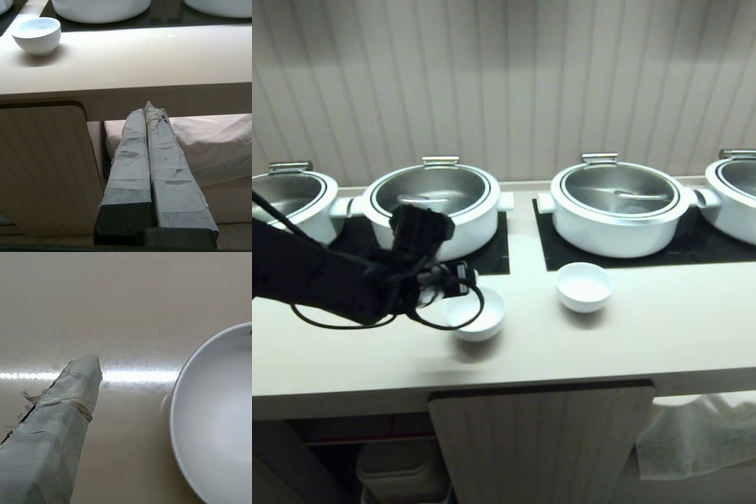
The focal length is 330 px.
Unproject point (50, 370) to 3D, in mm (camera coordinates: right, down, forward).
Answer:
(-50, -5, 244)

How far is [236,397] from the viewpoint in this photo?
22.2cm

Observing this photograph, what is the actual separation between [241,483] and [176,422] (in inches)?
2.41

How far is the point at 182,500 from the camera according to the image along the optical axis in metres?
0.224

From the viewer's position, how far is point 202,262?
26.0 centimetres

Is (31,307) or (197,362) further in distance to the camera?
(31,307)

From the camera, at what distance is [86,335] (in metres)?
0.248

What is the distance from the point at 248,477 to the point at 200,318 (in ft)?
0.403

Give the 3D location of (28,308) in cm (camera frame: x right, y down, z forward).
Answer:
(-6.7, -4.8, 25.2)

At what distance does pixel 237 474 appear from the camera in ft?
0.659

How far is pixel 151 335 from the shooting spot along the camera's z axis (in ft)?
0.813

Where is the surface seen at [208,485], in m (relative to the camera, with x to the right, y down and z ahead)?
(0.046, 0.060, 0.178)

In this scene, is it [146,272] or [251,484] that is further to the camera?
[146,272]

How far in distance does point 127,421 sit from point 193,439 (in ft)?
0.174

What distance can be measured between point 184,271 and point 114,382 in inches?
4.08

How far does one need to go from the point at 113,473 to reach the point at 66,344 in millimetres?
96

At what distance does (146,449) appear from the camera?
231 millimetres

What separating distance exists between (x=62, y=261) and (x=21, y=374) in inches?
3.47

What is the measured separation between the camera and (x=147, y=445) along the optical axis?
9.13 inches

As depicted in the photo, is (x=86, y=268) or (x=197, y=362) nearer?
(x=197, y=362)

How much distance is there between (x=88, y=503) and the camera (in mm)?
225
